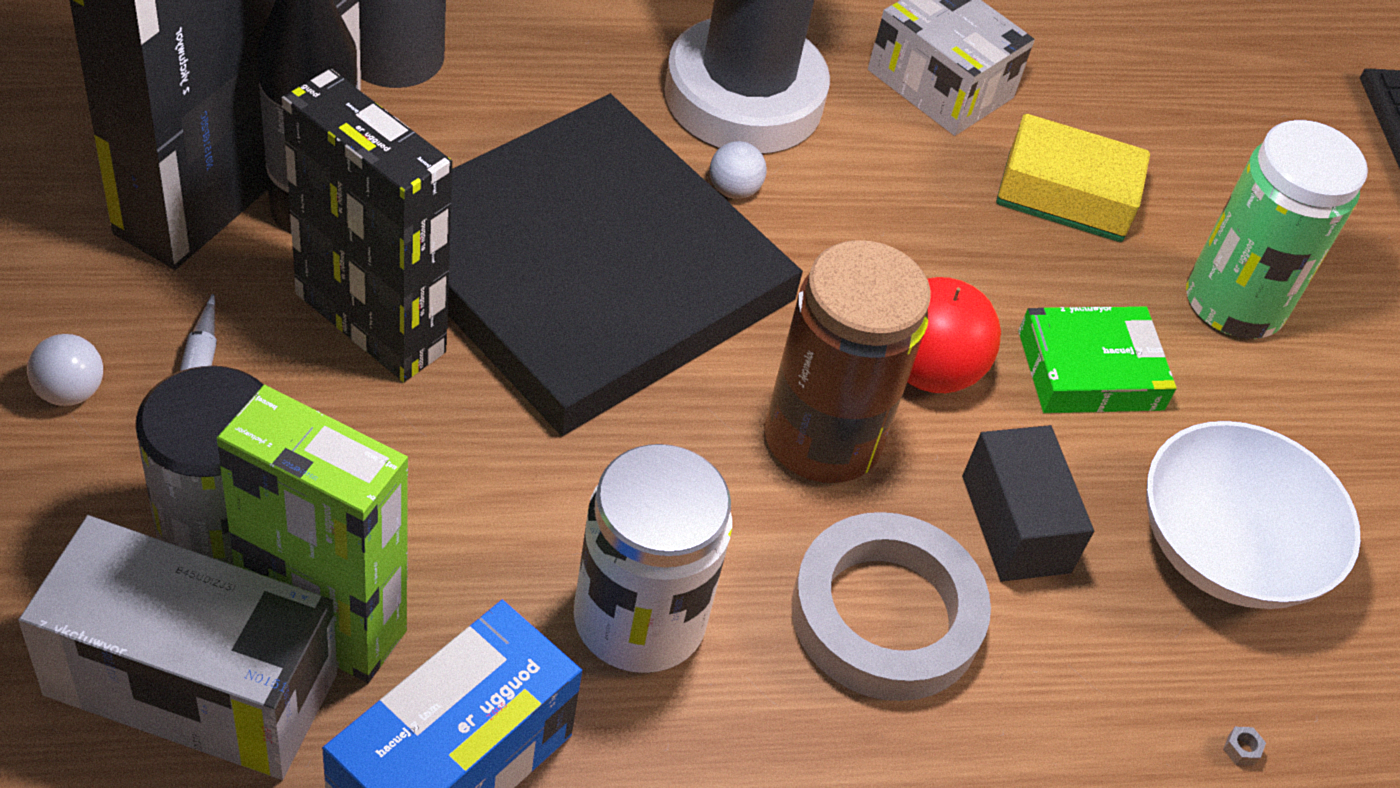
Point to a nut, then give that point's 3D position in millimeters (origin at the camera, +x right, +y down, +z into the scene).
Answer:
(1247, 738), at (318, 200, 1028)

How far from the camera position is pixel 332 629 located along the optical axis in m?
0.939

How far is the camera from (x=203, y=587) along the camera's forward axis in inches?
35.95

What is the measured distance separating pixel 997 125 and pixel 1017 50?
61 millimetres

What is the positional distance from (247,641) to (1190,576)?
21.53 inches

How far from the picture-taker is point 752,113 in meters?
1.256

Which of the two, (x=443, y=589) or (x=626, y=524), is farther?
(x=443, y=589)

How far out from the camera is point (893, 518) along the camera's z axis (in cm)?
106.7

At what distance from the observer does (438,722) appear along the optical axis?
890mm

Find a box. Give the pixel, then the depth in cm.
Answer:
[182, 646], 89.1 cm

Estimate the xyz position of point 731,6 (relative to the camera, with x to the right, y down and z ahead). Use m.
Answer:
(0.022, -0.266, 1.215)

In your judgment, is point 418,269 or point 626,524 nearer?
point 626,524

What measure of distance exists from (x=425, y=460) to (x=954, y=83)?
49.2 cm

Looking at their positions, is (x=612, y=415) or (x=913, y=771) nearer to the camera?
(x=913, y=771)

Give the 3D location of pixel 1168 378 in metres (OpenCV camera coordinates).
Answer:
(0.308, -0.010, 1.165)

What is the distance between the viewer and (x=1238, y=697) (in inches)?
41.34

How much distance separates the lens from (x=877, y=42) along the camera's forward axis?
1.330 meters

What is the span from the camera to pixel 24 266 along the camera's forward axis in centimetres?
112.9

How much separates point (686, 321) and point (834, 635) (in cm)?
23.7
